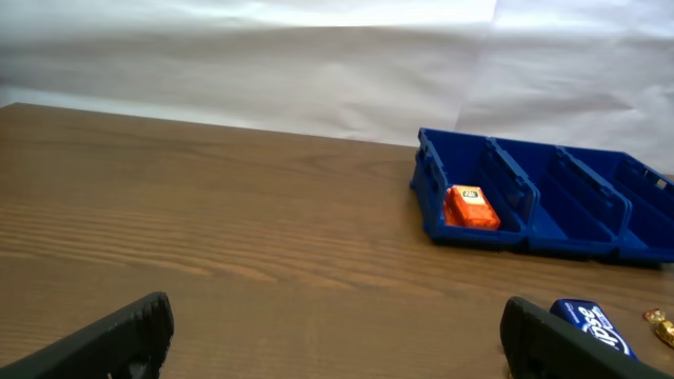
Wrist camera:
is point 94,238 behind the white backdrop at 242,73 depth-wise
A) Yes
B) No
B) No

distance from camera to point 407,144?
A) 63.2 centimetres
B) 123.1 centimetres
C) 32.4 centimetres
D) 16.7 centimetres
A) 63.2 centimetres

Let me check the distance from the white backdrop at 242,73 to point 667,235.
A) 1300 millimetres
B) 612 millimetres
B) 612 millimetres

